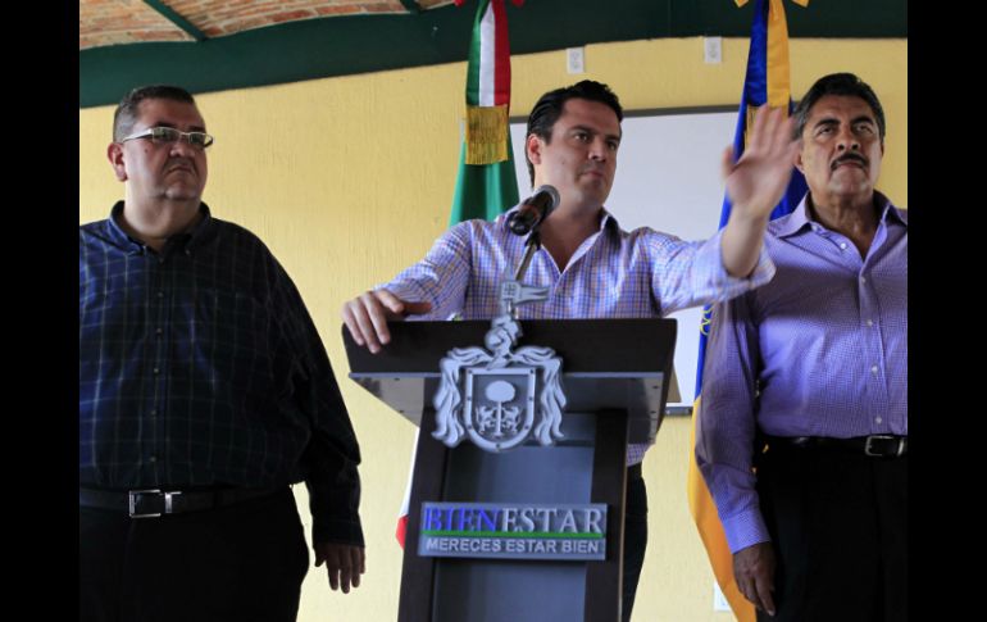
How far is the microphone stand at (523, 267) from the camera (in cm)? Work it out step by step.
Opposite edges: (528, 236), (518, 315)
Actual size across the line of sight ≈ 12.6 cm
Size in the image = √((528 - 518)² + (315 - 236)²) = 80 px
Focal length ≈ 1110 px
Depth = focal length × actual size / size in the image = 1110 × 12.6 / 80 = 174.8 cm
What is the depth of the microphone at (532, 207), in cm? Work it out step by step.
Opposite edges: (509, 231), (558, 192)
Actual size across the line of sight ≈ 10.0 cm
Size in the image = √((558 - 509)² + (231 - 192)²) = 63 px
Depth = focal length × actual size / size in the image = 1110 × 10.0 / 63 = 176.2 cm
